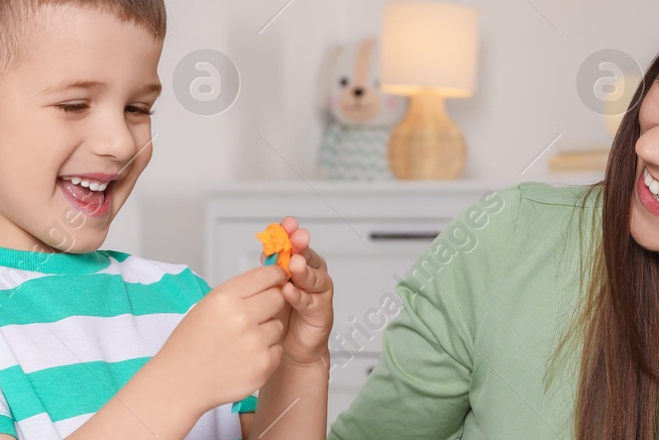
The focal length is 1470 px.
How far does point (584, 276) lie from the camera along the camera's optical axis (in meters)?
1.19

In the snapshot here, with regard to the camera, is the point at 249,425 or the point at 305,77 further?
the point at 305,77

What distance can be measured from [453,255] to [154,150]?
6.23 ft

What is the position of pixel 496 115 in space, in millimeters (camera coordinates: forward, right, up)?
(3566, 406, 254)

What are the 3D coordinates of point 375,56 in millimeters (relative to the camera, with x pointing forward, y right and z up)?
(3477, 111, 386)

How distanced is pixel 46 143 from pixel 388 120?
2.54m

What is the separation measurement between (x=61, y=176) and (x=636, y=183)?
0.46 metres

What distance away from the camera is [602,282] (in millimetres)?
1165

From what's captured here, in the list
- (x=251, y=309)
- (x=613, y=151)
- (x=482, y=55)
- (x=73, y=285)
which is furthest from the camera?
(x=482, y=55)

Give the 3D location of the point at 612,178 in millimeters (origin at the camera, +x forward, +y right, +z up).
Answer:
(1168, 227, 34)

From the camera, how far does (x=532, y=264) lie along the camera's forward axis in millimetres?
1218

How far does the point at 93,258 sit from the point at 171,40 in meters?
2.18

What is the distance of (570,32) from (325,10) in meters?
0.66

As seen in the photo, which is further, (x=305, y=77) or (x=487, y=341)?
(x=305, y=77)

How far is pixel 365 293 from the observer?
9.68ft

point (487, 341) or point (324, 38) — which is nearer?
point (487, 341)

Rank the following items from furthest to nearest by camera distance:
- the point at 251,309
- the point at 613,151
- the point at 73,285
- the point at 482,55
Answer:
the point at 482,55 → the point at 613,151 → the point at 73,285 → the point at 251,309

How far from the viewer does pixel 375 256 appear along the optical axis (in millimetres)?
2954

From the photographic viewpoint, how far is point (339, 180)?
137 inches

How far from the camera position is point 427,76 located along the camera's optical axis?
3225mm

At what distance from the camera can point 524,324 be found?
1.18 meters

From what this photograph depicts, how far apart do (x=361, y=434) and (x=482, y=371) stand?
0.11 meters

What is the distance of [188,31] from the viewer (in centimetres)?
323
